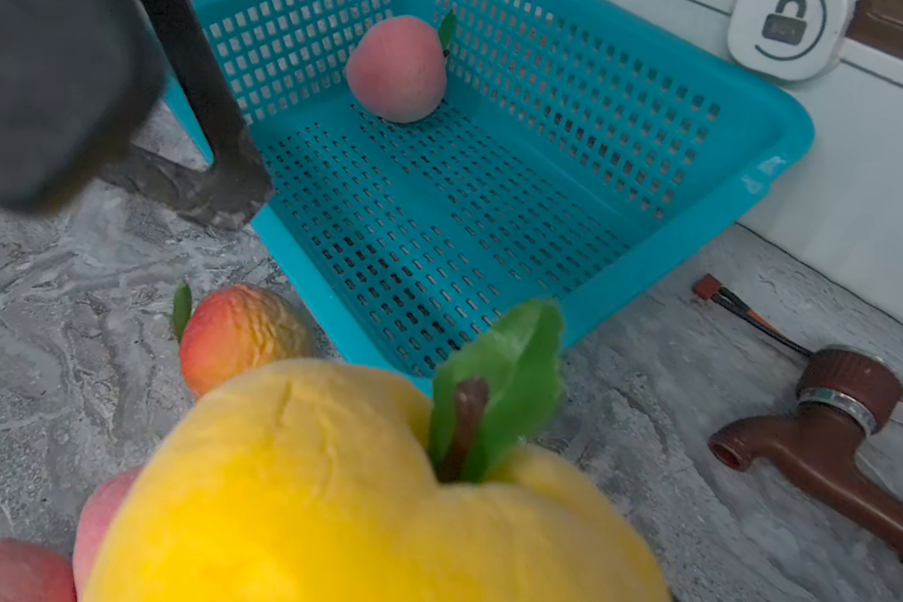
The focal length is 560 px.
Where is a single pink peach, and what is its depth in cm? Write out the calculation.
Location: (396, 67)
Edges: (362, 40), (443, 100)
Size in the image = √((443 - 362)² + (100 - 40)²) = 101 px
Actual size ≈ 7.5 cm
Depth = focal length · actual size / size in the image = 560 · 7.5 / 101 = 41.6 cm
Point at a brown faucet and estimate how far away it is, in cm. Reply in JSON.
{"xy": [852, 470], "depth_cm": 25.7}
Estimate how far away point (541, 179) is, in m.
0.412
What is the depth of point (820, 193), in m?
0.310
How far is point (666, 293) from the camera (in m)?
0.348
